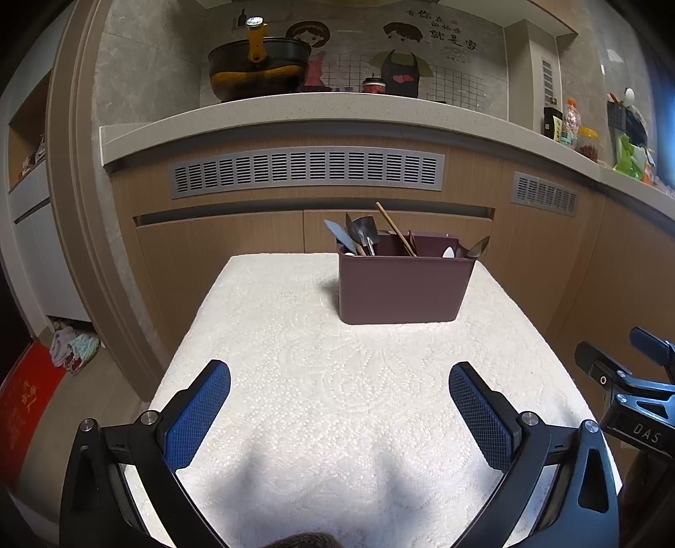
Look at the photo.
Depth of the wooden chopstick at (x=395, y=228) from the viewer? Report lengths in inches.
approx. 14.0 in
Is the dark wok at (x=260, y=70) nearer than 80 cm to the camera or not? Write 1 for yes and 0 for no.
1
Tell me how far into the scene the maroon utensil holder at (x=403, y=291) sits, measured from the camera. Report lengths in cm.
approx. 32.8 cm
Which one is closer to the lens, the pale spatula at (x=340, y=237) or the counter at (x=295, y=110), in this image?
the pale spatula
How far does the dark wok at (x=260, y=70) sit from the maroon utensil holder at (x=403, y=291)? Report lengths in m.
approx. 0.636 m
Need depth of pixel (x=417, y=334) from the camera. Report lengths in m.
approx. 0.339 m
